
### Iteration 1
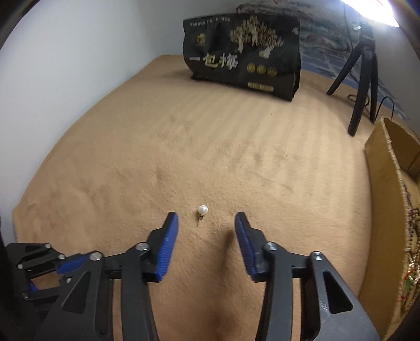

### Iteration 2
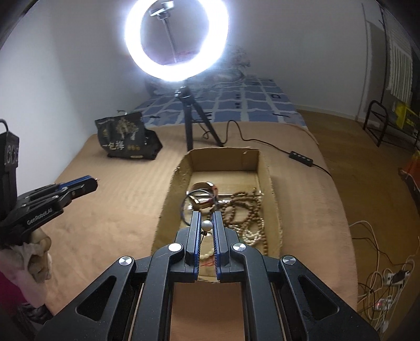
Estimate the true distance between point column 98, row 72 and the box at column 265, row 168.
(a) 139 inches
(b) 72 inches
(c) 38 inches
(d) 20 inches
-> c
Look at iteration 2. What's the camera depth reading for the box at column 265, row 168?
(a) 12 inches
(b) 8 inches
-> a
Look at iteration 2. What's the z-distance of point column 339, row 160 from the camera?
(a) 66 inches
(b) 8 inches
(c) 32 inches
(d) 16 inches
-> c
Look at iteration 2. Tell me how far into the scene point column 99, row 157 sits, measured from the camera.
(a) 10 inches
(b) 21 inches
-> b
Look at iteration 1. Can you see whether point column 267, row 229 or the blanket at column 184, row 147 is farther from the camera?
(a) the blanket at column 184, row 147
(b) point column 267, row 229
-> a
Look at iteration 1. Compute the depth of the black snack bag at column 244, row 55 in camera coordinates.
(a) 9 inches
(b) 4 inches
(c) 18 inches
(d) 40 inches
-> a
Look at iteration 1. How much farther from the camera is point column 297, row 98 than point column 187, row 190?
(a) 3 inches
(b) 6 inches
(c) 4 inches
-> a
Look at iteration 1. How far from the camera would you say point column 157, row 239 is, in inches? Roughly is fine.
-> 3 inches
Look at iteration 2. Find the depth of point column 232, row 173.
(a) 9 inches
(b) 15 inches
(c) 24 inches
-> b
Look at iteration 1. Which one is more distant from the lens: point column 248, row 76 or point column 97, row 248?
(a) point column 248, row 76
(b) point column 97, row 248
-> a
